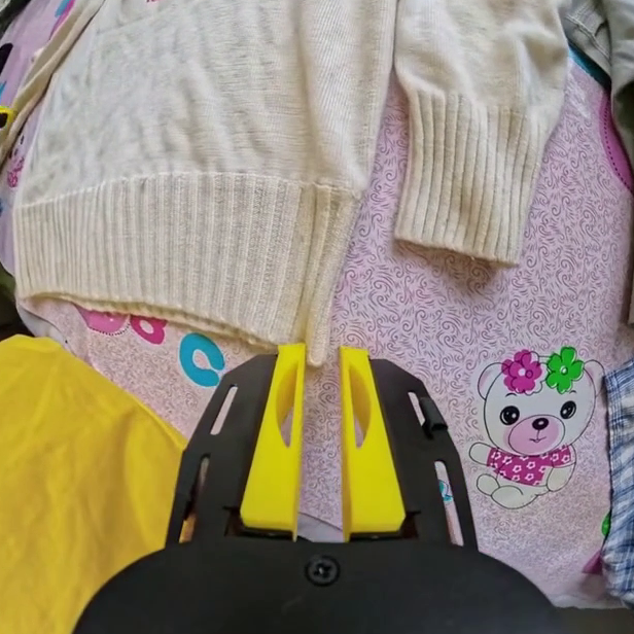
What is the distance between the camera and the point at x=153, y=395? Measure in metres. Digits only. 0.239
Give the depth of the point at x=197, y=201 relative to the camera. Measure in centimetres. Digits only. 18.1
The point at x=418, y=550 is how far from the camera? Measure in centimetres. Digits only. 4.2
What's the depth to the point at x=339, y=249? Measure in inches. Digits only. 6.7
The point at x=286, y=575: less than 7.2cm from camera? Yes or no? yes
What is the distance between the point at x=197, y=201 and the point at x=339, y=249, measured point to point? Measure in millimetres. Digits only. 104
